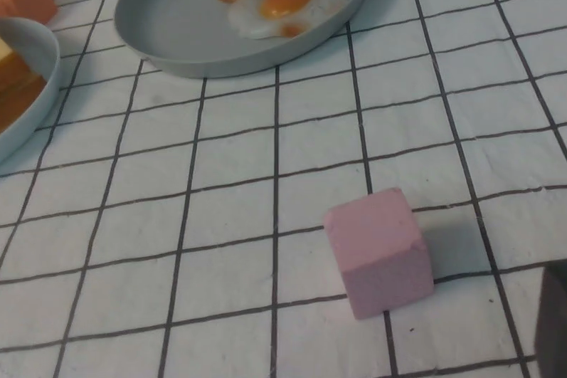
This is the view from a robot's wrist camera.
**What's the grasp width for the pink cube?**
3.4 cm.

